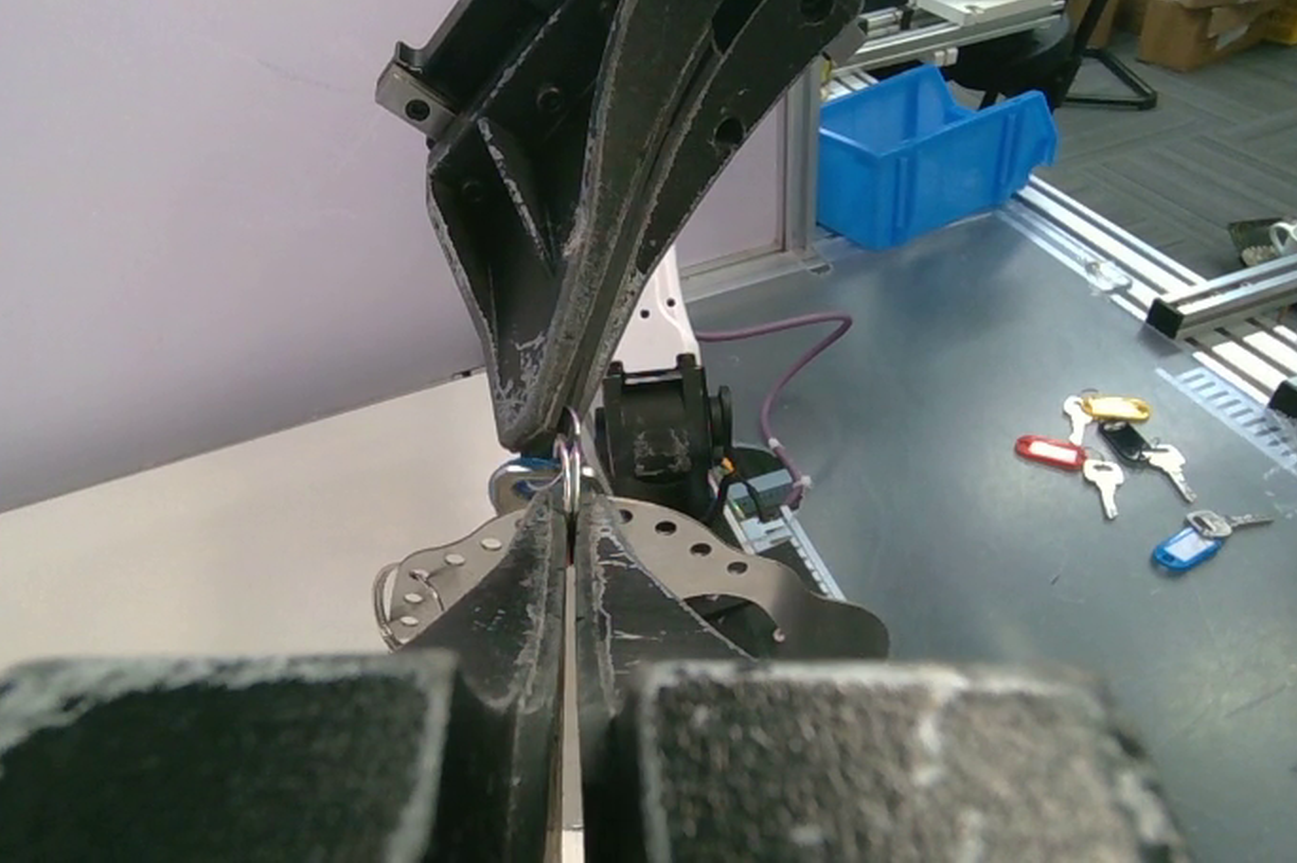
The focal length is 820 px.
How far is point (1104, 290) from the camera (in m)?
0.744
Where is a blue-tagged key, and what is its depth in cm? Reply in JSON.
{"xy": [1188, 549], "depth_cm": 53.0}
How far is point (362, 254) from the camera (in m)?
0.768
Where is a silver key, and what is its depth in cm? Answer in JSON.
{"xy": [1104, 474], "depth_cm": 59.0}
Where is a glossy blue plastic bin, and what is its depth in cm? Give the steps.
Location: (926, 161)
Endpoints: (819, 190), (1045, 102)
Apparent span = √((1045 - 819)² + (190 - 102)²) = 243 px
True span ≈ 23.1 cm
Distance = focal length × true span / apparent span = 820 × 23.1 / 243 = 78.0 cm
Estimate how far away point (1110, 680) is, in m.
0.483
